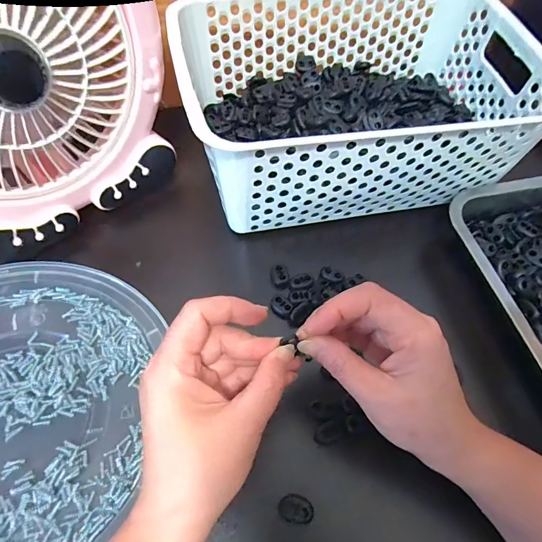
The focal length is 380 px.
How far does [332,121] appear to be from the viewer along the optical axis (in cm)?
38.5

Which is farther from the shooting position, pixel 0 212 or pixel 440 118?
pixel 440 118

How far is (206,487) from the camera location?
0.556 feet

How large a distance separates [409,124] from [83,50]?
296 millimetres

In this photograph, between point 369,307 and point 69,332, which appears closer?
point 369,307

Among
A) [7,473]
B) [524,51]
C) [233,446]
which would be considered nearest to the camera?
[233,446]

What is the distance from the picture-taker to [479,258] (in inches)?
12.61

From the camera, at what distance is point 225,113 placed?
1.371ft

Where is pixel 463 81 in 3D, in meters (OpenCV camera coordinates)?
(0.218, -0.212, 0.448)

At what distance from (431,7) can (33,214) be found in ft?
1.523

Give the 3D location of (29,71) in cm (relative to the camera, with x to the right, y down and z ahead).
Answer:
(-16.5, -13.5, 27.0)

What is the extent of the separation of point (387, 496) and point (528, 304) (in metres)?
0.189

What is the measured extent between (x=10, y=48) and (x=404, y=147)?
279 mm

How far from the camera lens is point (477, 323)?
33.3 cm

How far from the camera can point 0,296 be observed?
0.309 meters

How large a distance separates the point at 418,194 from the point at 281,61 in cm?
22.1

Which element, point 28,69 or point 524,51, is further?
point 524,51

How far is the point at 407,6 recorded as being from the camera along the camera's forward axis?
1.444 ft

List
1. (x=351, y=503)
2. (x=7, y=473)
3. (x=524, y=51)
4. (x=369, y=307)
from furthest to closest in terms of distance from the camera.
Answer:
(x=524, y=51) > (x=351, y=503) > (x=7, y=473) > (x=369, y=307)

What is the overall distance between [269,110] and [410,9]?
20.0cm

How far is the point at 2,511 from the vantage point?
0.227 meters

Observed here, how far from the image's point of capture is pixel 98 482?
24.0 cm

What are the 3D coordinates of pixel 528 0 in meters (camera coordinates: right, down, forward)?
(0.266, -0.278, 0.417)
